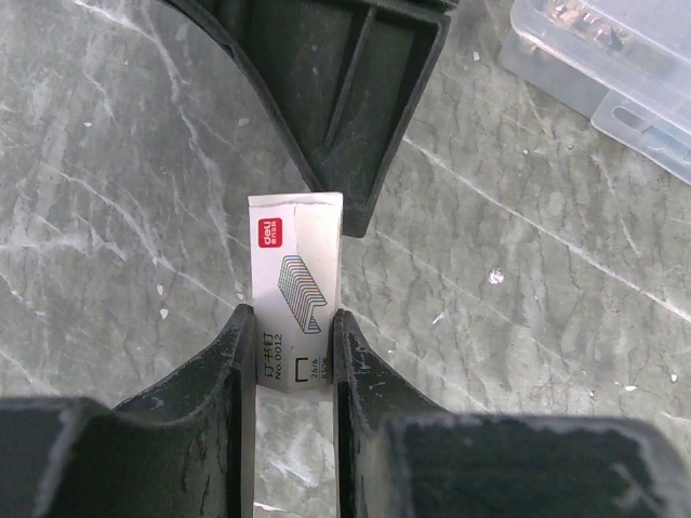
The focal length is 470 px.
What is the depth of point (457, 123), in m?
0.204
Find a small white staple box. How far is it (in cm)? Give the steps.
Pixel: (294, 221)
Edge pixels: (252, 293), (340, 291)
Size in the image = √((340 − 252)² + (293 − 291)²) = 88 px
True size ≈ 2.6 cm
Distance from the camera = focal length × true size ÷ size in the image = 470 × 2.6 ÷ 88 = 13.9 cm
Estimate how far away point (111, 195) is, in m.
0.216
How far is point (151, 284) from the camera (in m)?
0.211
